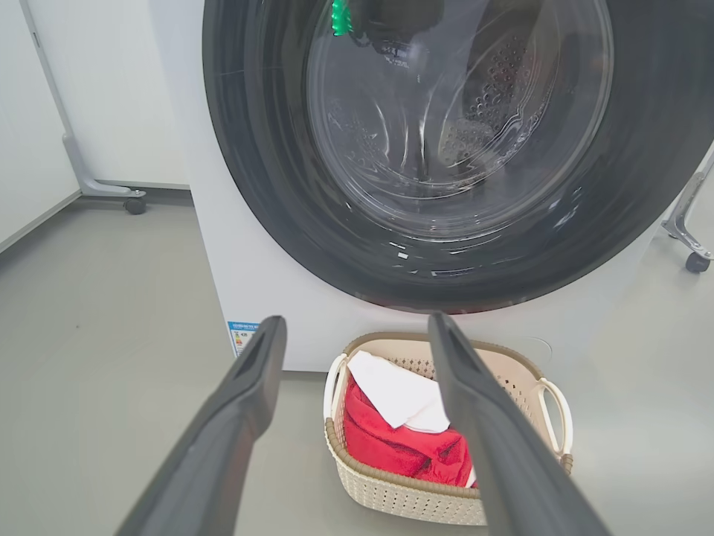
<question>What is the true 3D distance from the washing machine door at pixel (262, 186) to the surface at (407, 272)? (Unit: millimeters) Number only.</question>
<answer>194</answer>
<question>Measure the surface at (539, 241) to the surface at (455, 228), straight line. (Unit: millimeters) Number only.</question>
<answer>99</answer>
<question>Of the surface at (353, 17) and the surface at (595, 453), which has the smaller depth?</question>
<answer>surface at (353, 17)</answer>
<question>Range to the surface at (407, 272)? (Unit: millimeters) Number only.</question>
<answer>440</answer>
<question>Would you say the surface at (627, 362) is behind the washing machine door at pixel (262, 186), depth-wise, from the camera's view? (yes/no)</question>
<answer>yes</answer>
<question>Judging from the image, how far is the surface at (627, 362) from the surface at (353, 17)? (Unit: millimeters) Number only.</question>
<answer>755</answer>
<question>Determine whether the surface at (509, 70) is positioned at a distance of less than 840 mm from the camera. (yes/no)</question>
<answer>yes</answer>
